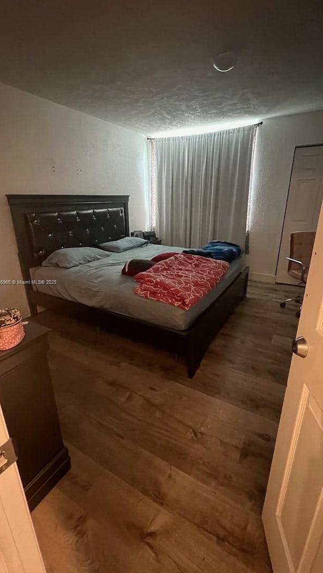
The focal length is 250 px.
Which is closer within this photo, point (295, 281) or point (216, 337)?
point (216, 337)

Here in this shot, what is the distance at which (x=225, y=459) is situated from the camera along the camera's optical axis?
1.48 meters

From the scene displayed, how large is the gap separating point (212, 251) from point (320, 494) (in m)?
2.67

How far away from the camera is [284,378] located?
83.3 inches

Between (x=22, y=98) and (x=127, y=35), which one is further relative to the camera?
(x=22, y=98)

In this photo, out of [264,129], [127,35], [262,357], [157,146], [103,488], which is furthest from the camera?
[157,146]

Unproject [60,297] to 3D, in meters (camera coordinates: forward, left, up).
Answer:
(2.71, 1.10, -0.11)

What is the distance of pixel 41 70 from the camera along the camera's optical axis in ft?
7.31

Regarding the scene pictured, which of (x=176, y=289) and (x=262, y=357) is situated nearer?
(x=176, y=289)

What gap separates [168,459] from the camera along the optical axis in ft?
4.83

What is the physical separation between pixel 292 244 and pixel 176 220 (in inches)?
88.1

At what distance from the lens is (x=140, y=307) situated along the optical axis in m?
2.13

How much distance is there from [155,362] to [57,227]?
6.80 feet

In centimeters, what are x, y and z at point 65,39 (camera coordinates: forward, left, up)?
(180, 70, 181)

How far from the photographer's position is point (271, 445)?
155 cm

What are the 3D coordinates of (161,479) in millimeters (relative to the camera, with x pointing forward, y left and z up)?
(1370, 1, -1038)

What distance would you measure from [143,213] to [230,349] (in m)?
3.45

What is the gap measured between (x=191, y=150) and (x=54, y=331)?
374 centimetres

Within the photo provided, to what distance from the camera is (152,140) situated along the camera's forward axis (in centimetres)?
474

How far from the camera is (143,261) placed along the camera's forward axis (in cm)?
257

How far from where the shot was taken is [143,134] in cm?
461

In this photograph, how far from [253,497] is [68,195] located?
3427 mm

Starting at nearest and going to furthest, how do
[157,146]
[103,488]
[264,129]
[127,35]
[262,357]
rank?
1. [103,488]
2. [127,35]
3. [262,357]
4. [264,129]
5. [157,146]
